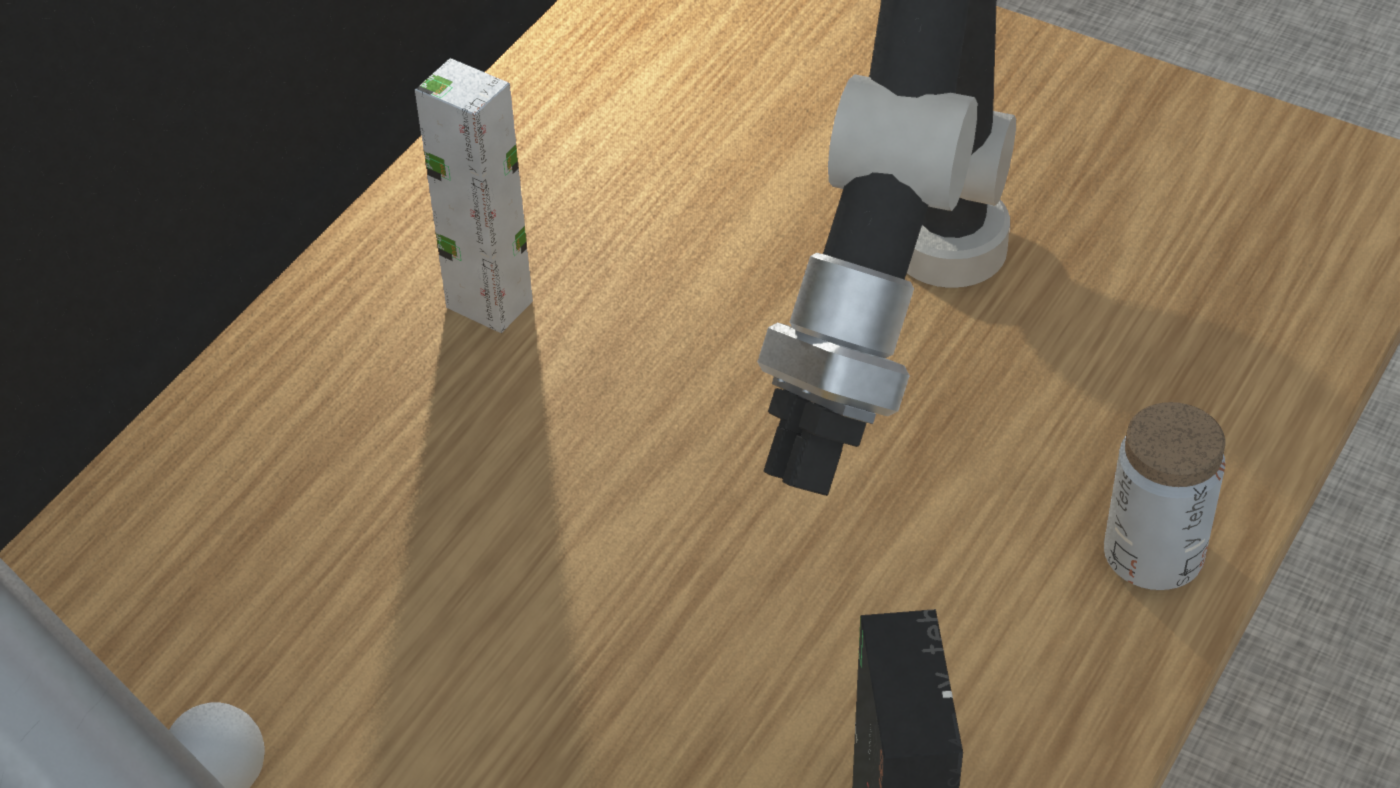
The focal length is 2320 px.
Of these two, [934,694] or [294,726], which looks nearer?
[934,694]

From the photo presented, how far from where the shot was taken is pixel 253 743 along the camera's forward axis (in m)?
1.31

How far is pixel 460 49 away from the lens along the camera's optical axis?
1.80 meters

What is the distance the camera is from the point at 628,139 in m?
1.72

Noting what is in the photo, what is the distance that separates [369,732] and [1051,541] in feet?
1.43

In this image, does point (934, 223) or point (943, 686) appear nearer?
point (943, 686)

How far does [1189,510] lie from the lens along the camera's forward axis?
4.451ft

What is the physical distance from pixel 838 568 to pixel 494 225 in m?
0.32

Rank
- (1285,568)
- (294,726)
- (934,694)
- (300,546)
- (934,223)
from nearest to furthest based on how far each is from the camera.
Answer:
1. (934,694)
2. (294,726)
3. (300,546)
4. (934,223)
5. (1285,568)

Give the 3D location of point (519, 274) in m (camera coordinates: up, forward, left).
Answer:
(0.081, 1.568, 0.122)

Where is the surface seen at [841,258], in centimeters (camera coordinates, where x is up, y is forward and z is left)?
(7.2, 123.0, -7.5)

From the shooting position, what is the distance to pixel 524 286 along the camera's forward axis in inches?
62.25

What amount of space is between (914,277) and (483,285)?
29.8 centimetres

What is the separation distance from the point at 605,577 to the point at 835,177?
1.079 ft

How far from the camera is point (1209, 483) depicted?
135.1 centimetres

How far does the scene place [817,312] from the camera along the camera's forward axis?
4.027ft

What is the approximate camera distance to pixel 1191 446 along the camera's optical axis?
53.06 inches

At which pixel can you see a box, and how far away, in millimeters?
(475, 193), 1491 millimeters
